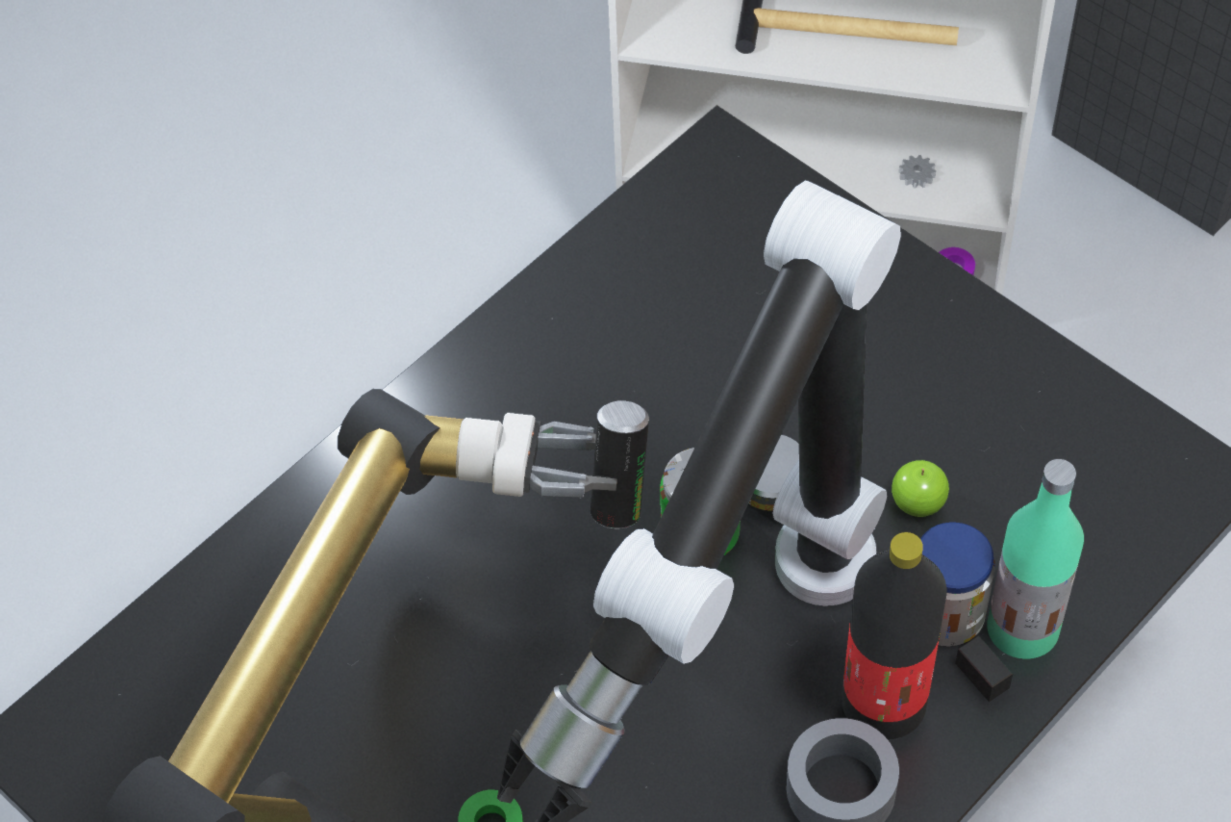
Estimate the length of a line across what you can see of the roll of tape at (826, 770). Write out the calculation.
Real span ≈ 11.0 cm
Opposite edges: (788, 770), (898, 770)
Span in the image = 898 − 788 = 110 px
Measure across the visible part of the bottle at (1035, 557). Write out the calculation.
Real span ≈ 7.3 cm
Opposite edges: (1003, 550), (1076, 566)
Span in the image = √((1076 − 1003)² + (566 − 550)²) = 75 px
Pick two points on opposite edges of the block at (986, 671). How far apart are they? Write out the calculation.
Real span ≈ 6.2 cm
Opposite edges: (963, 645), (1004, 691)
Span in the image = √((1004 − 963)² + (691 − 645)²) = 62 px
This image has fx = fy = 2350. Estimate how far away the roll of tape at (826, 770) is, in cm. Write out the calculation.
Distance from the camera = focal length × real span / span in the image = 2350 × 11.0 / 110 = 235.0 cm
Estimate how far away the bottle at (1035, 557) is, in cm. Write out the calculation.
Distance from the camera = focal length × real span / span in the image = 2350 × 7.3 / 75 = 228.7 cm
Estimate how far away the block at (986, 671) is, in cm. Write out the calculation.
Distance from the camera = focal length × real span / span in the image = 2350 × 6.2 / 62 = 235.0 cm
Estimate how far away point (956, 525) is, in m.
2.410
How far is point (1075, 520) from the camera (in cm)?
230.6
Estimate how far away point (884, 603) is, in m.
2.212
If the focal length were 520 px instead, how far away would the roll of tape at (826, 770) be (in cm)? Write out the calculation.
Distance from the camera = focal length × real span / span in the image = 520 × 11.0 / 110 = 52.0 cm
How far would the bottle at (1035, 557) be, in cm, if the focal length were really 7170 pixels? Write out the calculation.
Distance from the camera = focal length × real span / span in the image = 7170 × 7.3 / 75 = 697.9 cm
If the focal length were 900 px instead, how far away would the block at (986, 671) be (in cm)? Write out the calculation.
Distance from the camera = focal length × real span / span in the image = 900 × 6.2 / 62 = 90.0 cm
